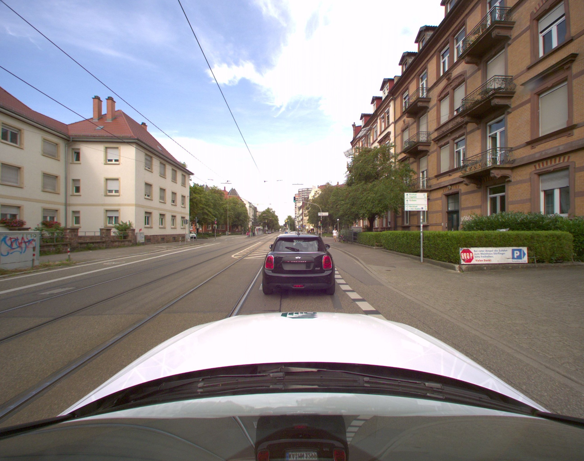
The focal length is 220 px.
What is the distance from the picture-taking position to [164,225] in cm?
2643

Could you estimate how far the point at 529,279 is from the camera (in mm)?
6196

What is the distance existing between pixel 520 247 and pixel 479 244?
5.06 feet

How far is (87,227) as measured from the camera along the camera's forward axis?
20.9 metres

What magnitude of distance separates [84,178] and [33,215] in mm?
4919

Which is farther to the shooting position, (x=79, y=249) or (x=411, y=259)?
(x=79, y=249)

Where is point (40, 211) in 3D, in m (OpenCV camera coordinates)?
(-21.38, -1.44, 18.26)

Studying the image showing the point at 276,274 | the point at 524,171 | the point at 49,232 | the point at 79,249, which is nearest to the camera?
the point at 276,274

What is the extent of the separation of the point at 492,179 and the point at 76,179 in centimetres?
3315

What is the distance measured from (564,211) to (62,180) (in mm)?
35057

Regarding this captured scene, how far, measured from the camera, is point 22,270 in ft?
28.1

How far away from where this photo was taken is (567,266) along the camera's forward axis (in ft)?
24.7

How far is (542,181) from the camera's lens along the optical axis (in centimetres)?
1006

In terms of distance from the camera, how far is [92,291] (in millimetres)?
5615

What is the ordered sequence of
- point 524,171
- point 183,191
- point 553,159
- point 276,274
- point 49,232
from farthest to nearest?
point 183,191
point 49,232
point 524,171
point 553,159
point 276,274

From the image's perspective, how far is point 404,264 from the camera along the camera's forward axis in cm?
923

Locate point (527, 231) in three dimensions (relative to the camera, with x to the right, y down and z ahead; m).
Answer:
(8.18, 0.10, 7.72)

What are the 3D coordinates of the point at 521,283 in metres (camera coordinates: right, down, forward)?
(6.04, 1.42, 5.84)

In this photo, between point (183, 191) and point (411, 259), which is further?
point (183, 191)

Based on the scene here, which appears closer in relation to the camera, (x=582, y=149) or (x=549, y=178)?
(x=582, y=149)

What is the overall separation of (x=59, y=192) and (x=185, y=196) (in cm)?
1315

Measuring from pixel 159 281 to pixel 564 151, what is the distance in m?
16.0

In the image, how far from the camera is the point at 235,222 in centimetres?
7866
